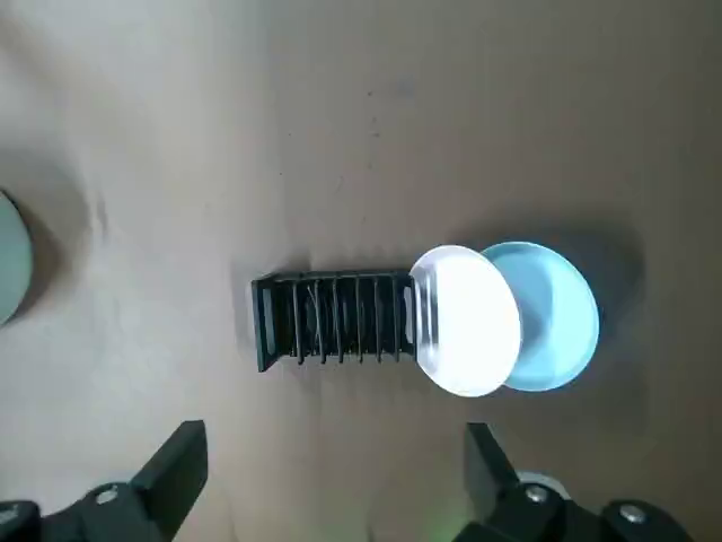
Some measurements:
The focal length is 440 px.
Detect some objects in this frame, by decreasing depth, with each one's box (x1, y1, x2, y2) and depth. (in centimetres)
- light blue plate: [0, 191, 33, 324]; 60.9 cm
- black dish rack: [252, 271, 416, 371]; 58.6 cm
- white plate: [411, 245, 521, 397]; 55.1 cm
- light blue plate: [482, 242, 600, 392]; 52.4 cm

